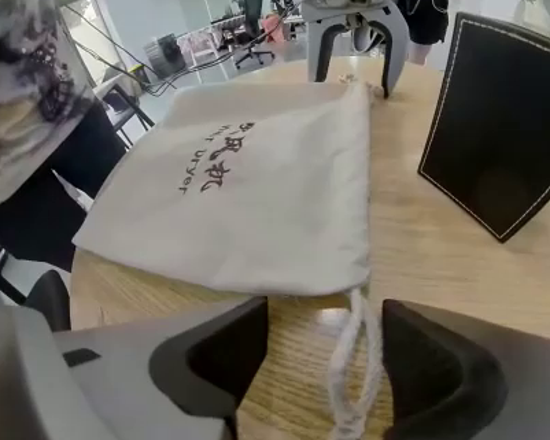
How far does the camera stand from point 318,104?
0.219 m

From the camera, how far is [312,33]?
206mm

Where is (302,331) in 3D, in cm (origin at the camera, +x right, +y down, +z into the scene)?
(1.4, 6.4, 11.4)

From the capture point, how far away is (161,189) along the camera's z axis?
0.205 meters

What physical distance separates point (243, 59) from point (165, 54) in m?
2.891

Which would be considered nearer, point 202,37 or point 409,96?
point 409,96

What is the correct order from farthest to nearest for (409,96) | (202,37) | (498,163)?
1. (202,37)
2. (409,96)
3. (498,163)

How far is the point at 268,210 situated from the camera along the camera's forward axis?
15.4 cm

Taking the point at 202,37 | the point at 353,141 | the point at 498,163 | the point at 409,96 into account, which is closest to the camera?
the point at 498,163

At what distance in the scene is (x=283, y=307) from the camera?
4.88 inches

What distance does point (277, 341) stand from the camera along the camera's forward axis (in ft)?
0.375

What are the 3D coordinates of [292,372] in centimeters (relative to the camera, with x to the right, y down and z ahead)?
(0.6, 8.4, 10.3)

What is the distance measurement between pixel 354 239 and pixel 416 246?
0.047 metres

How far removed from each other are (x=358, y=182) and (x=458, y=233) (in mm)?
85

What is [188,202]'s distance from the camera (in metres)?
0.184

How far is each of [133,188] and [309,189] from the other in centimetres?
19.5

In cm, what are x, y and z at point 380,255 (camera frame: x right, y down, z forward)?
(6.9, 2.5, 12.5)

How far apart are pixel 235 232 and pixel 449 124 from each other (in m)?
0.170

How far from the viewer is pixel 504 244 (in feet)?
0.310

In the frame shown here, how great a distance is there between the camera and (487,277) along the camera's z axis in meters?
0.090

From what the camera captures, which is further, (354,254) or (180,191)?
(180,191)

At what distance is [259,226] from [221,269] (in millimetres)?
38
